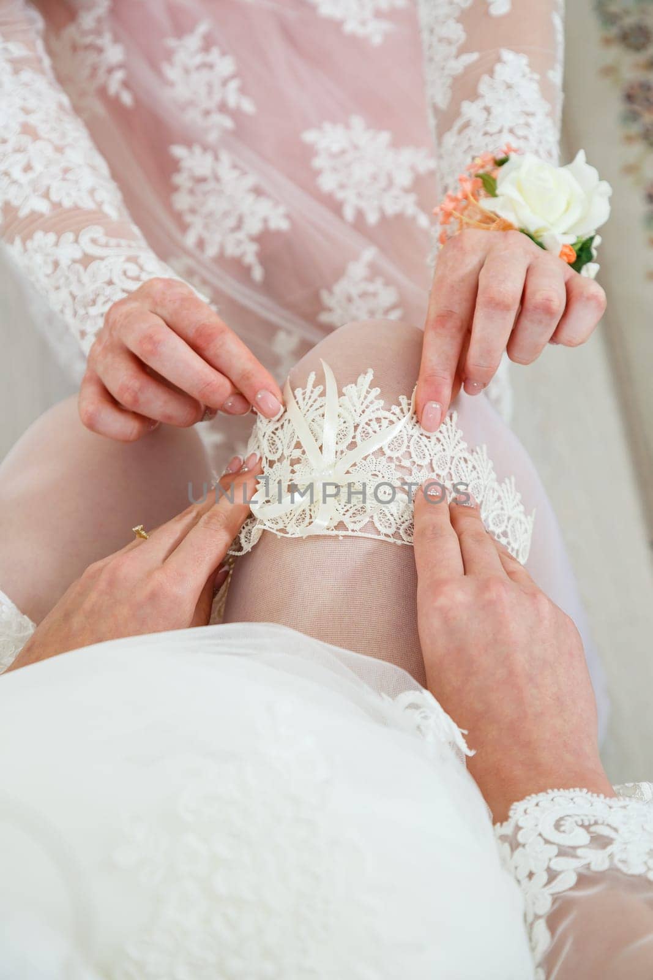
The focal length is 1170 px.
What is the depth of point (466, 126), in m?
0.711
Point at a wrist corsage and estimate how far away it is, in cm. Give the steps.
Pixel: (532, 203)
Edge pixels: (450, 193), (606, 218)
Apparent span = √((606 - 450)² + (218 - 193)²) = 158 px
True span ≈ 8.2 cm
Depth = focal length × true span / apparent span = 1170 × 8.2 / 158 = 60.7 cm
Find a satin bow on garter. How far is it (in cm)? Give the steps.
Pixel: (322, 460)
Edge pixels: (300, 535), (334, 376)
Apparent span = √((334 - 300)² + (535 - 376)²) = 163 px
True span ≈ 7.3 cm
Depth = focal length × true span / apparent span = 1170 × 7.3 / 163 = 52.4 cm
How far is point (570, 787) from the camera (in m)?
0.443
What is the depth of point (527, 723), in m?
0.462
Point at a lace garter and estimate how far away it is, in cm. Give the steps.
Pixel: (365, 470)
Edge pixels: (248, 450), (518, 494)
Apparent span = √((518 - 248)² + (494 - 450)²) = 274 px
True span ≈ 12.6 cm
Depth = focal length × true span / apparent span = 1170 × 12.6 / 274 = 53.8 cm
